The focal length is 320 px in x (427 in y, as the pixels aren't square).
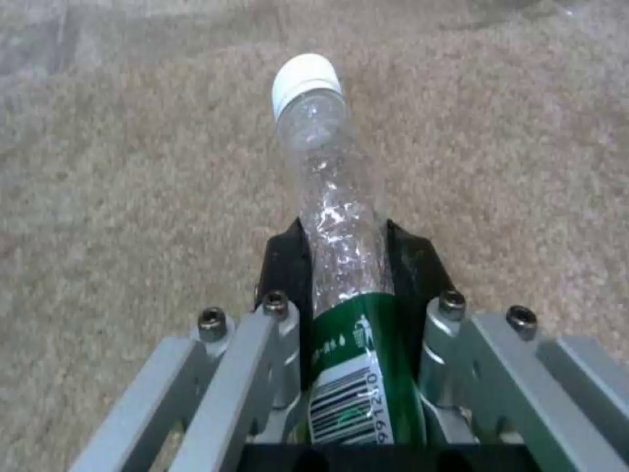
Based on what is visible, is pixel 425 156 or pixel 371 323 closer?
pixel 371 323

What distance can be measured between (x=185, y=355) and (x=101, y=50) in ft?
0.71

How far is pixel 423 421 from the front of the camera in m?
0.09

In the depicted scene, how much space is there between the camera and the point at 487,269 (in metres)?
0.15

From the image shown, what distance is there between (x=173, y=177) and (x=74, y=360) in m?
0.08

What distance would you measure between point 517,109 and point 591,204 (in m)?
0.06

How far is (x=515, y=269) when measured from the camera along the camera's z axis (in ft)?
0.48

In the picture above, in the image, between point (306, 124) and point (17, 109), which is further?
point (17, 109)

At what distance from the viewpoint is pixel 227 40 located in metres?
0.22

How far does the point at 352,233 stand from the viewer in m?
0.11

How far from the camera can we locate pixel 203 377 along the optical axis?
76mm

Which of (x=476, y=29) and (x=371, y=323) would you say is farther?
(x=476, y=29)

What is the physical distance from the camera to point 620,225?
154mm

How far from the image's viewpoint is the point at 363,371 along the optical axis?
0.293ft

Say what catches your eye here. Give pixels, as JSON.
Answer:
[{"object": "clear bottle", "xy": [324, 183]}]

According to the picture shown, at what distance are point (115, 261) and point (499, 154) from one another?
0.664 ft

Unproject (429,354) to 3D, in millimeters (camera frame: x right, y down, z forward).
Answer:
(30, 23, 85)

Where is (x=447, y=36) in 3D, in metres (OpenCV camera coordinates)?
(0.091, -0.104, 0.217)
